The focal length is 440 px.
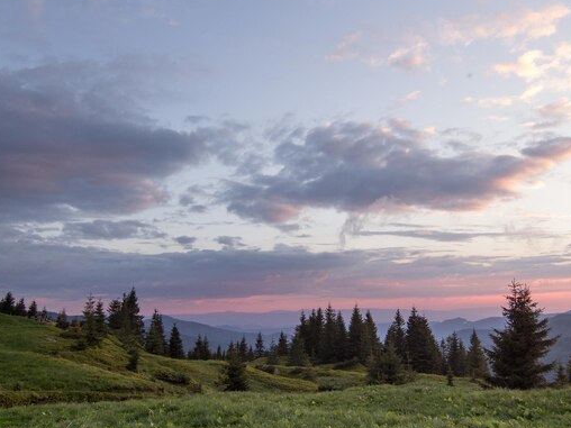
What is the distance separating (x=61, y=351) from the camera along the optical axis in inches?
2458

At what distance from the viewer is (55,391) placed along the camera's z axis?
130ft

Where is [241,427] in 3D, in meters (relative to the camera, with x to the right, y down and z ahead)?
(-1.61, 7.88, 16.34)

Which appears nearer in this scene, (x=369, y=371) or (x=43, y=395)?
(x=43, y=395)

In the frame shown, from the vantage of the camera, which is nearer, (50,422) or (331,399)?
(50,422)

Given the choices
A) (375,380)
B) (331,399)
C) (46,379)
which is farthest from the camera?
(375,380)

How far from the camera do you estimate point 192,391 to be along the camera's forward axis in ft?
189

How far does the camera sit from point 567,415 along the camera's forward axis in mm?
18340

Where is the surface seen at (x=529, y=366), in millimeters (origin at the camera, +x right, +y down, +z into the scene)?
(23916, 14956, 41911)

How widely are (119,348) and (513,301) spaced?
214 feet

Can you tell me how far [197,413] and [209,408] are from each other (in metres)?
0.98

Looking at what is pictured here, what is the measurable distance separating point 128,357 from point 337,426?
6347 cm

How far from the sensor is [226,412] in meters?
19.7

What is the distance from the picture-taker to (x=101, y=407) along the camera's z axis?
1008 inches

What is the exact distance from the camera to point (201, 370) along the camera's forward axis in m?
79.7

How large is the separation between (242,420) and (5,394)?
1051 inches

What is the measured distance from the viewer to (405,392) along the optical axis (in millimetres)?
26890

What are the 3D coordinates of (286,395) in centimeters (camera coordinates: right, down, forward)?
(7, 1230, 2978)

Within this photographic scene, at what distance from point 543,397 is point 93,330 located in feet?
210

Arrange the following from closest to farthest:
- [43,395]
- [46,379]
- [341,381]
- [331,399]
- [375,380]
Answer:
[331,399] → [43,395] → [46,379] → [375,380] → [341,381]

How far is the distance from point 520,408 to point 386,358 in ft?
132

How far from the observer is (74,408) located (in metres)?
25.0

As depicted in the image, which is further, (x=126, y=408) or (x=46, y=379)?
(x=46, y=379)
